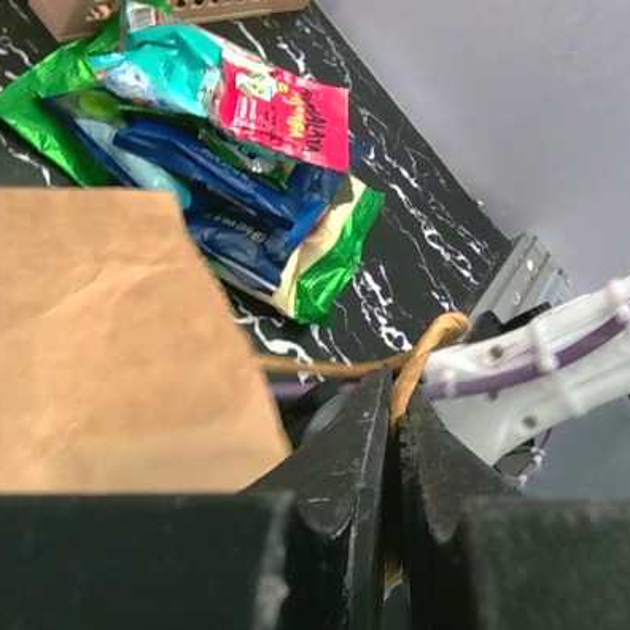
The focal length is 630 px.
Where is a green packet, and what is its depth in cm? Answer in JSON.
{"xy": [64, 70], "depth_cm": 45.4}
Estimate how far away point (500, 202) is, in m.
0.82
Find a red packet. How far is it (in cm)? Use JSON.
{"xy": [293, 115], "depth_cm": 46.6}
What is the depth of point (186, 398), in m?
0.21
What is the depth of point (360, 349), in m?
0.55
